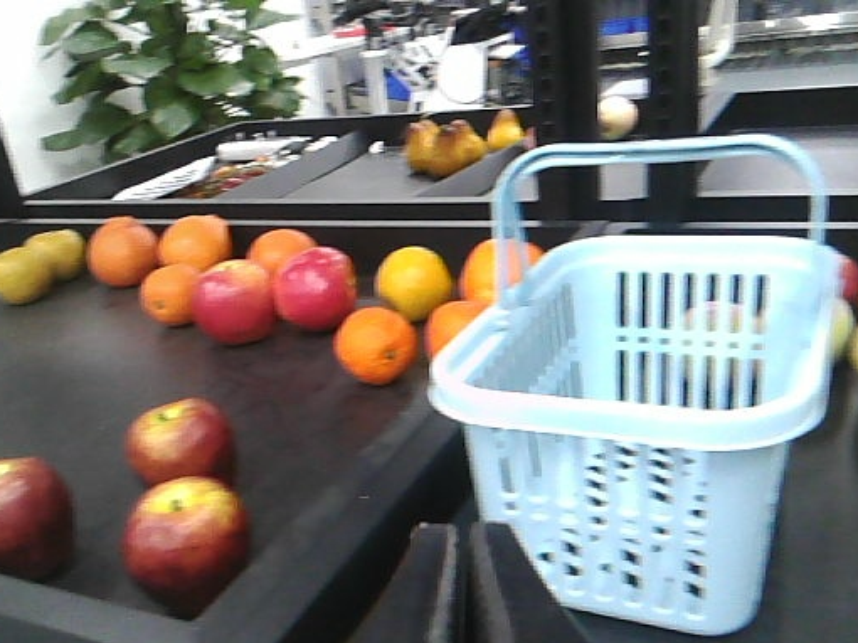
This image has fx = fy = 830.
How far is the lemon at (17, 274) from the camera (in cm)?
115.6
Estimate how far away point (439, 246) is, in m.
1.077
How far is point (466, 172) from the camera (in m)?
1.437
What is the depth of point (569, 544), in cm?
47.4
